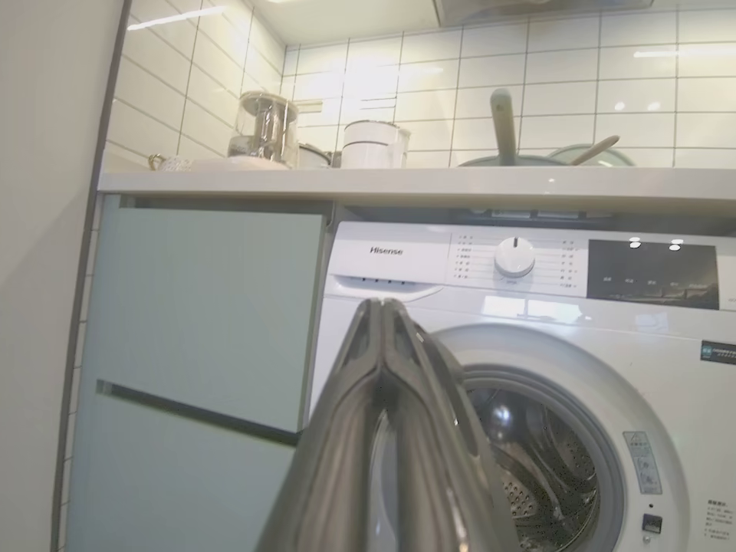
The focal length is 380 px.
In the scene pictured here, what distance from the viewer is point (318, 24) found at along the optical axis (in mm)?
1147

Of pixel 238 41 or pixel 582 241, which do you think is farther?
pixel 238 41

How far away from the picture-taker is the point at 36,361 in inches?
31.13

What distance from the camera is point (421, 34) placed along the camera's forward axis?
3.876ft

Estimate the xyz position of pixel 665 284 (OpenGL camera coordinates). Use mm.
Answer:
(369, -11, -443)

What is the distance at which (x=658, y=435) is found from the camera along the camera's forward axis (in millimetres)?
440

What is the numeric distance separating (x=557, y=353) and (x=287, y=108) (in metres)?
0.693

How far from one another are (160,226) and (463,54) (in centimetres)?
99.6

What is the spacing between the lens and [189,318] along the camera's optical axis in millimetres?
711

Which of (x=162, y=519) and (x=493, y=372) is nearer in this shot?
(x=493, y=372)

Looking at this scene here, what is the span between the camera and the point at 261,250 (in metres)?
0.656

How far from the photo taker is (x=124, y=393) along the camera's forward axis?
2.596 feet

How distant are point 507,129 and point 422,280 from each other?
0.978ft

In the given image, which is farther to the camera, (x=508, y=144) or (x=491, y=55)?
(x=491, y=55)

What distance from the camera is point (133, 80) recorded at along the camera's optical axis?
2.573ft

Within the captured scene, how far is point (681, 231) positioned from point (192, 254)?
77.7cm

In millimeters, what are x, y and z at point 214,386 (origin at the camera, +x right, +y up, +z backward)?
(-270, -194, -688)

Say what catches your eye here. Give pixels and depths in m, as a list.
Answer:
- washing machine (670, 360): 0.433 m
- Hisense logo (386, 251): 0.581 m
